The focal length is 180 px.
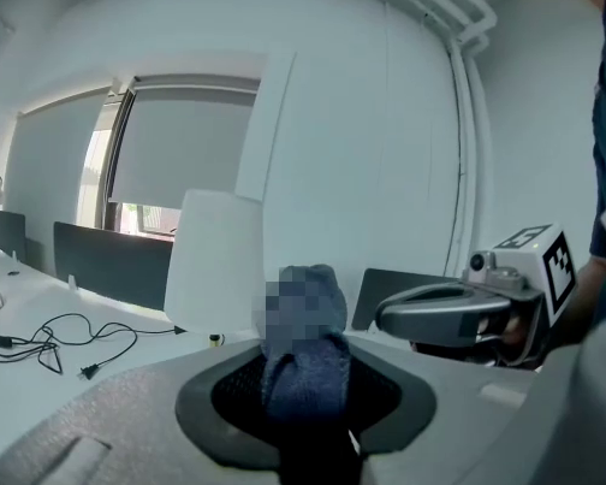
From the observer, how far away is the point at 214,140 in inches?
28.70

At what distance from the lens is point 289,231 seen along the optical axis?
0.650 metres

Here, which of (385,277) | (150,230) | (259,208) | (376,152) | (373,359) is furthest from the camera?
(150,230)

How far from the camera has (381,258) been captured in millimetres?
749

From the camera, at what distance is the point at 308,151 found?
2.079ft

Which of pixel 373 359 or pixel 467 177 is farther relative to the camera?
pixel 467 177

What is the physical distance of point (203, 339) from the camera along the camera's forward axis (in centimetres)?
44.8

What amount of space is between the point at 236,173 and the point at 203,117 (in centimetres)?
33.5

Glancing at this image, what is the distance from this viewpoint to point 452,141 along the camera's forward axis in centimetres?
79.4

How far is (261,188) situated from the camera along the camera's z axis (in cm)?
59.3

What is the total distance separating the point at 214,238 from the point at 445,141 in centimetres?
120.7

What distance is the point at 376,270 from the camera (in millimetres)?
603

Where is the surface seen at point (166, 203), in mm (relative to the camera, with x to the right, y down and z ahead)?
(-628, -181, 722)

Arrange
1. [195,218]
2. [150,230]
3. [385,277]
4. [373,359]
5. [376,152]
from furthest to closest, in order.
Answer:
[150,230] → [376,152] → [385,277] → [195,218] → [373,359]

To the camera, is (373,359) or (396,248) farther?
(396,248)

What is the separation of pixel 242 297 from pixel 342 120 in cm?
74.2

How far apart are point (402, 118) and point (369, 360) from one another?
39.82 inches

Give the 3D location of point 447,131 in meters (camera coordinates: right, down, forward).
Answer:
(0.825, -0.648, 0.781)

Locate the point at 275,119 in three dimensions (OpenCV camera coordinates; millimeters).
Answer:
(-99, -439, 579)

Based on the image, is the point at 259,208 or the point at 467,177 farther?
the point at 467,177

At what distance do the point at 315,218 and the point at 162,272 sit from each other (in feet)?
1.787

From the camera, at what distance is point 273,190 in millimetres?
623

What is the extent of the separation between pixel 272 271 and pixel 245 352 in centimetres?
57.7
